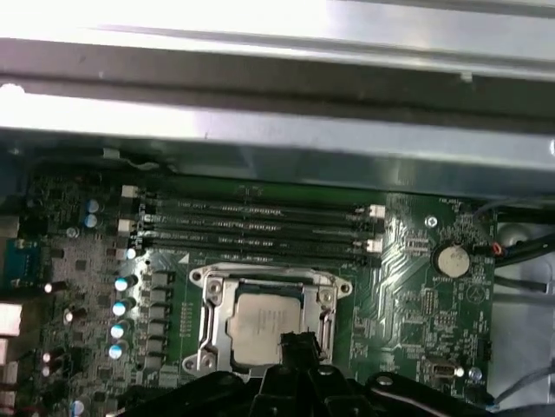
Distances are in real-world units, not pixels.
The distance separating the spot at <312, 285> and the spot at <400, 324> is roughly 2.5 inches.
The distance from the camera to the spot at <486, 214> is 8.7 inches.
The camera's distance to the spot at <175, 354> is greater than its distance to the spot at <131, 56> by 5.8 inches.
